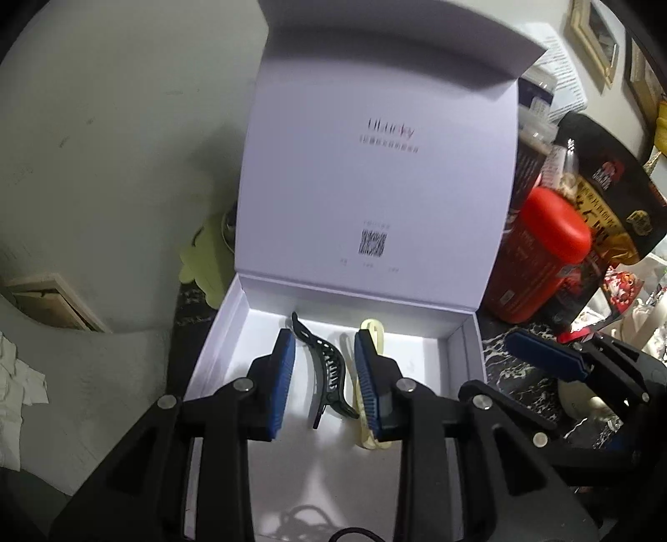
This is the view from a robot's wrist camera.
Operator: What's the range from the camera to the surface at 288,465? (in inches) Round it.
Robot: 6 in
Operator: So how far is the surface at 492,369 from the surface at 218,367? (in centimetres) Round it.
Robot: 28 cm
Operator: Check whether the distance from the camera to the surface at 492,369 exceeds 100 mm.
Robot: yep
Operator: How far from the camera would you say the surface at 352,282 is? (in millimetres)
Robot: 209 mm
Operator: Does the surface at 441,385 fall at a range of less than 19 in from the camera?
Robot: yep
